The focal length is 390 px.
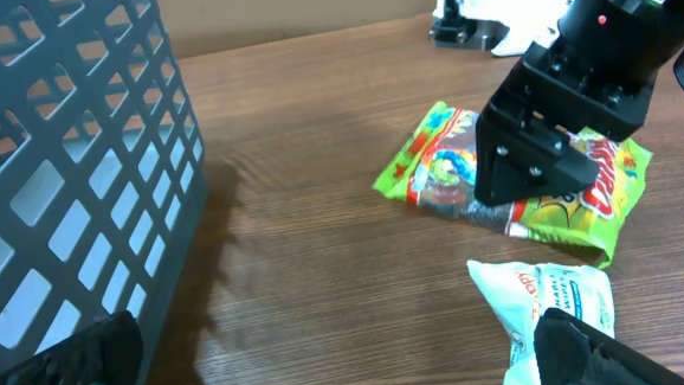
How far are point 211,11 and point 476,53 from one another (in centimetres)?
37.2

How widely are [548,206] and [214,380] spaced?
234 mm

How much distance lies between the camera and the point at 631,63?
0.187 m

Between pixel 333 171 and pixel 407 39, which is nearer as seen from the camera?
pixel 333 171

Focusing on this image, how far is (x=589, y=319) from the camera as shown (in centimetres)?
18.8

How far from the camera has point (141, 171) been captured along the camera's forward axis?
23.3 centimetres

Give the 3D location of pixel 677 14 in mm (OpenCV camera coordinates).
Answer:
(147, -78, 168)

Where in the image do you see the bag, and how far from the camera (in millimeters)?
(441,159), 300 millimeters

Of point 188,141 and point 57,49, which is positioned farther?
point 188,141

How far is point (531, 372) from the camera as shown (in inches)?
6.78

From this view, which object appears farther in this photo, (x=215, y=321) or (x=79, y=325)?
(x=215, y=321)

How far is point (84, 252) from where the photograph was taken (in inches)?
6.67

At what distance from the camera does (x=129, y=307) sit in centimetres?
21.0

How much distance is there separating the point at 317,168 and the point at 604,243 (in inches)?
8.86

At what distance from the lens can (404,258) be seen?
27.0cm

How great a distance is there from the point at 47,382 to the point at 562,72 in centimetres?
23.1

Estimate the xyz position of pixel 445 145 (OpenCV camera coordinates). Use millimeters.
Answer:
(83, -38, 310)

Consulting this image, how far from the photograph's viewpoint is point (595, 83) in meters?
0.197
